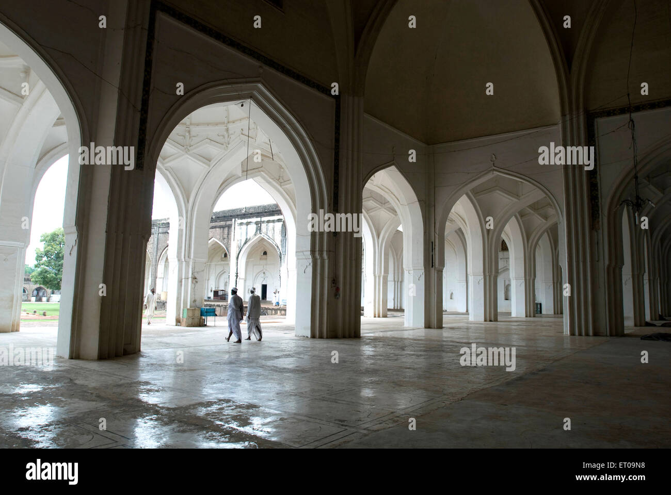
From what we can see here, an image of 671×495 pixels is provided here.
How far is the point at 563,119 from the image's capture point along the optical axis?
12438 millimetres

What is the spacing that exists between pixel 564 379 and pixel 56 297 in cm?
4999

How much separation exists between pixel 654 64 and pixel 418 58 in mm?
5790

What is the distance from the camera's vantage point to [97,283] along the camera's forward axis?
21.9ft

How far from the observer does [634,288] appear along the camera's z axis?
1755cm

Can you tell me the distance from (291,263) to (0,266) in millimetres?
10018

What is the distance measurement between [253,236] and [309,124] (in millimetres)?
18248

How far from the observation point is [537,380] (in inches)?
201

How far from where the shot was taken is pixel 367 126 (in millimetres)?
12359

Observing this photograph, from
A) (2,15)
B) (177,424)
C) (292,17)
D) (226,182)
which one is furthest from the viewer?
(226,182)

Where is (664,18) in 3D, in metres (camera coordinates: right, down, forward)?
(7.78, -5.43, 11.27)

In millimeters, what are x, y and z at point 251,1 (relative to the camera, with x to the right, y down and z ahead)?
(-1639, -4777, 9250)

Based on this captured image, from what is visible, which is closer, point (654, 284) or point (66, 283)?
point (66, 283)

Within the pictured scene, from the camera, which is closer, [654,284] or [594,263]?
[594,263]

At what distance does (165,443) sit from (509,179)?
17.4 meters

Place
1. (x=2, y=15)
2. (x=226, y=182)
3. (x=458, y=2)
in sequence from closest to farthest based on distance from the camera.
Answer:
(x=2, y=15)
(x=458, y=2)
(x=226, y=182)

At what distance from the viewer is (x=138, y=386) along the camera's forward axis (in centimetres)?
452

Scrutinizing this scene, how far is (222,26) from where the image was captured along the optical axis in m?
8.74

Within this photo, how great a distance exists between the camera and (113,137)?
6891 mm

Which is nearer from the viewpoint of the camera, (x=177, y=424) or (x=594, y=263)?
(x=177, y=424)

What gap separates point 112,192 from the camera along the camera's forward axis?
684 cm

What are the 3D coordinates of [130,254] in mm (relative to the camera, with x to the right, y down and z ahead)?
(-3021, 110, 7012)

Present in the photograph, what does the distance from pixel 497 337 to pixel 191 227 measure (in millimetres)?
9797
